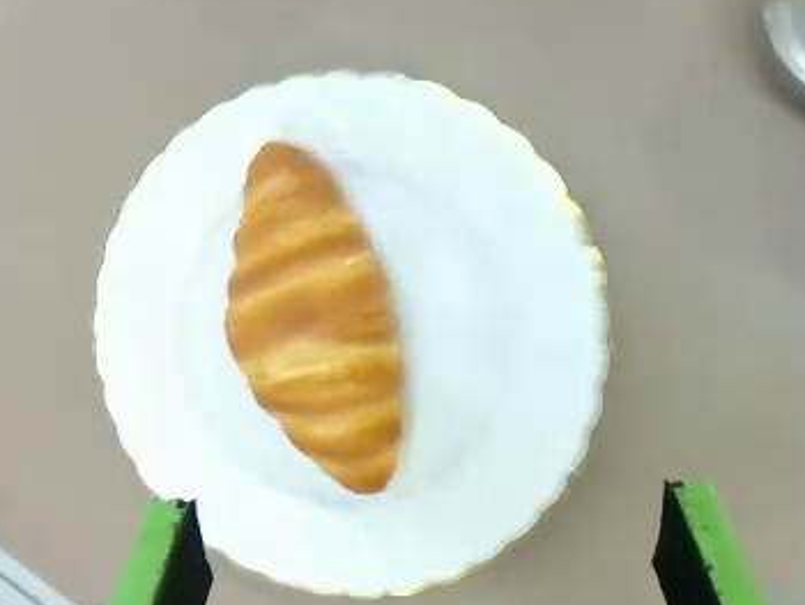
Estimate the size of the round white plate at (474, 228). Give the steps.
Actual size ≈ 22.2 cm
Endpoints: (351, 74), (351, 594)
Size in pixels = 594 − 74 = 520 px
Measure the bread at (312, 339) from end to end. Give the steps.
Actual size ≈ 13.6 cm
Endpoints: (285, 145), (333, 480)
Size in pixels = √((333 − 285)² + (480 − 145)²) = 338 px
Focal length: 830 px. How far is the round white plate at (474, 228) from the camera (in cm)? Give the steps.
Depth = focal length × actual size ÷ size in pixels = 830 × 22.2 ÷ 520 = 35.4 cm
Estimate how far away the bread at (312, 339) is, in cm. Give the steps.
Depth = focal length × actual size ÷ size in pixels = 830 × 13.6 ÷ 338 = 33.4 cm
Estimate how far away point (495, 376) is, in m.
0.335
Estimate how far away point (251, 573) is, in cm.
37.1
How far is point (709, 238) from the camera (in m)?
0.324
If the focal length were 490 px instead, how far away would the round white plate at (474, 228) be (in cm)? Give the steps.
Depth = focal length × actual size ÷ size in pixels = 490 × 22.2 ÷ 520 = 20.9 cm
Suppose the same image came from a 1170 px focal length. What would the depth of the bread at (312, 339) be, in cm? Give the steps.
Depth = focal length × actual size ÷ size in pixels = 1170 × 13.6 ÷ 338 = 47.1 cm
